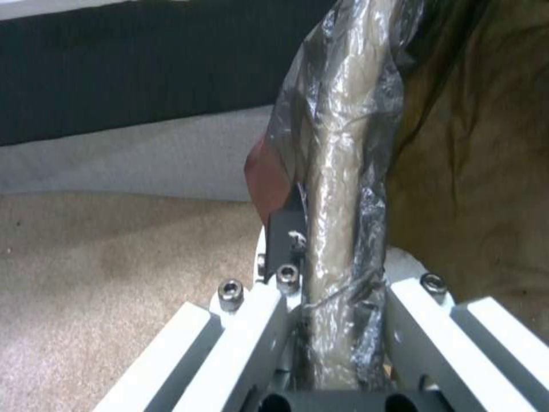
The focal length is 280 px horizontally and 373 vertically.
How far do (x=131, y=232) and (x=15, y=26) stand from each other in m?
0.32

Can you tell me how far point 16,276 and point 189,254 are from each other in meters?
0.31

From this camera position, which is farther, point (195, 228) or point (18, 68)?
point (195, 228)

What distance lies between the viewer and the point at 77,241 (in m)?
0.53

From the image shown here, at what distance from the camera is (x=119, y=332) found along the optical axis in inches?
18.23

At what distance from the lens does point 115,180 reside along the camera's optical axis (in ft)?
1.73

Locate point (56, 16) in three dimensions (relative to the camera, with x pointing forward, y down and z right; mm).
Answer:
(266, -139, -211)

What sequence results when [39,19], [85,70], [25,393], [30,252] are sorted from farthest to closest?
[30,252] → [25,393] → [85,70] → [39,19]

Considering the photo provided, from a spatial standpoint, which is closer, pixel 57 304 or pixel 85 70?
pixel 85 70

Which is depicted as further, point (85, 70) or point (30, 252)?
point (30, 252)

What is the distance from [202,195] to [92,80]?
255 millimetres

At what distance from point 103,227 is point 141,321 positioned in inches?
6.71

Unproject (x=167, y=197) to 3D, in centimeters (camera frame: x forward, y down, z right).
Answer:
(56.1, -1.8, -21.5)

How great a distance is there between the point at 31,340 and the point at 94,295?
3.98 inches

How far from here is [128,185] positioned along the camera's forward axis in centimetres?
53.5

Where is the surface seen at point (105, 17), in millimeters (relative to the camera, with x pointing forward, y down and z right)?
(278, -145, -170)

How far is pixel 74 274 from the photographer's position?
0.50 metres

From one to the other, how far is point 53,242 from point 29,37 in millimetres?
352

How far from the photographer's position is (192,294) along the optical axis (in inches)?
19.29

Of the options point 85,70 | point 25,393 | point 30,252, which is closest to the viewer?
point 85,70

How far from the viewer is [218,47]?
0.33m

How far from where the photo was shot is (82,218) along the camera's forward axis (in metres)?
0.54

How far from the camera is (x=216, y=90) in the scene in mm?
372
